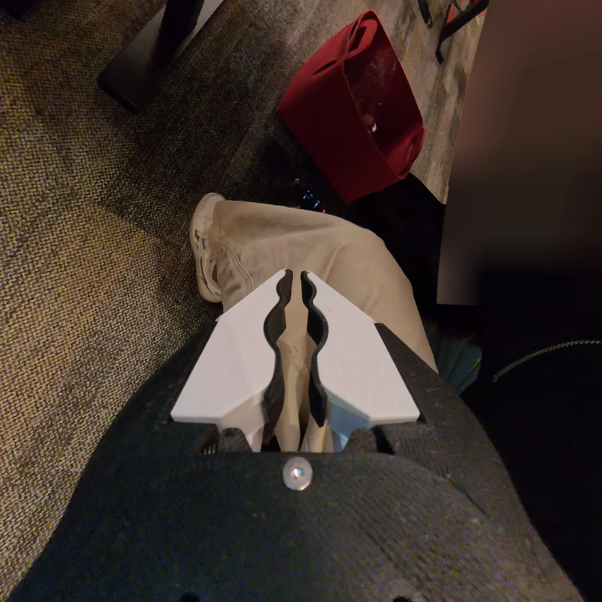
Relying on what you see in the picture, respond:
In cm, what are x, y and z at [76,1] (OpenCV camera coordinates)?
(-46.3, -61.7, 52.1)

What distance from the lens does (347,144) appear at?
0.801m

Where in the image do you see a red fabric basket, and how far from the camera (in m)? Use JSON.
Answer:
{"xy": [351, 107], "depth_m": 0.703}

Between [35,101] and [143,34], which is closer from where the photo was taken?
[35,101]

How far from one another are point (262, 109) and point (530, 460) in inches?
39.20

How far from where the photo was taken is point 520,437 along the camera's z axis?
202mm

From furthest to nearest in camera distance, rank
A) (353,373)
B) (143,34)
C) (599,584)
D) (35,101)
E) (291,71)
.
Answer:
(291,71)
(143,34)
(35,101)
(599,584)
(353,373)

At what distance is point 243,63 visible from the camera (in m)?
0.763

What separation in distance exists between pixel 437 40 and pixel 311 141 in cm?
178.1

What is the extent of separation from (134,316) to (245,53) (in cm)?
83.8

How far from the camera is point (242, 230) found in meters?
0.379

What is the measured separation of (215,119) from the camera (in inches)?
27.74

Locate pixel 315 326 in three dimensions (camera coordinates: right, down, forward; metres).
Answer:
(0.006, 0.011, 0.104)

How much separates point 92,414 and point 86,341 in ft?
0.499

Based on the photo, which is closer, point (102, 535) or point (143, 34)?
point (102, 535)

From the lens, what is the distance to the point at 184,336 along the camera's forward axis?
2.095ft

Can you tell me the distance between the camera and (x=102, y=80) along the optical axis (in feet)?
1.717

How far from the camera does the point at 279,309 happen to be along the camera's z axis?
0.104m
